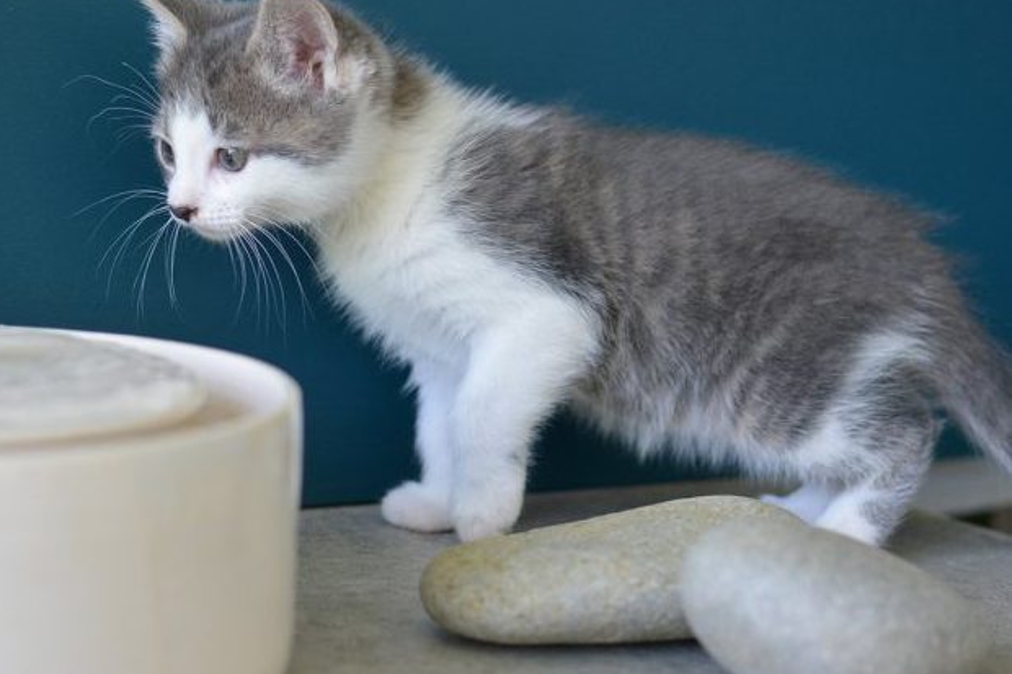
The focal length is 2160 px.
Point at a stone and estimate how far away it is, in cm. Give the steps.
Location: (578, 575)
Opposite edges: (428, 611), (790, 516)
Span in pixels = sqrt((790 - 428)^2 + (611 - 516)^2) = 374 px
Physical span: about 11.5 cm
Distance from the camera = focal length * physical span / span in pixels = 2160 * 11.5 / 374 = 66.4 cm
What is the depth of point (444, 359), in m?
0.83
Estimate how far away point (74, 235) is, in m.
0.80
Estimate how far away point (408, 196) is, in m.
0.81
